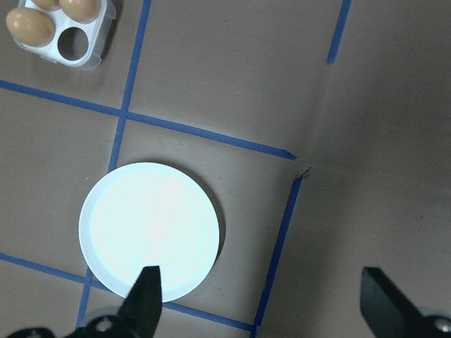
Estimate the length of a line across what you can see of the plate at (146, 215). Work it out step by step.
True size ≈ 18.4 cm
Opposite edges: (79, 222), (219, 239)
Size in pixels = √((219 - 79)² + (239 - 222)²) = 141 px
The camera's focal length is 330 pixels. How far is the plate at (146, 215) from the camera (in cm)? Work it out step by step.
Distance from the camera = focal length × true size / size in pixels = 330 × 18.4 / 141 = 43.1 cm
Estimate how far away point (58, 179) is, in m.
0.44
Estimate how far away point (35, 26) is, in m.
0.37
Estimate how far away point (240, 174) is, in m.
0.41
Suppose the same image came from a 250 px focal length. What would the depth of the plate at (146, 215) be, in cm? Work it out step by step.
Distance from the camera = focal length × true size / size in pixels = 250 × 18.4 / 141 = 32.6 cm
